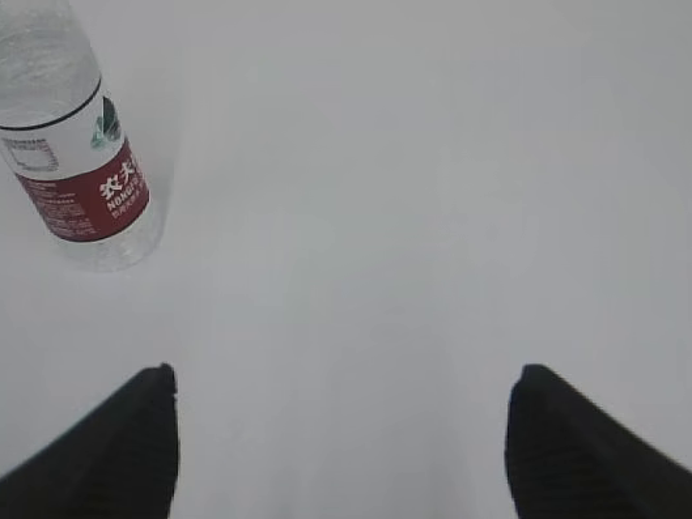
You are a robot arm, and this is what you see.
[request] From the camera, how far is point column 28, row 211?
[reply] 428 mm
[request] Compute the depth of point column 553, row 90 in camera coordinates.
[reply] 491 mm
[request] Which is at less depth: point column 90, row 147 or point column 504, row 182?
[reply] Point column 90, row 147
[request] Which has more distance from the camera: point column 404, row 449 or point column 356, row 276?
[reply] Point column 356, row 276
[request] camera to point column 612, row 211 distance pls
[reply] 425 mm
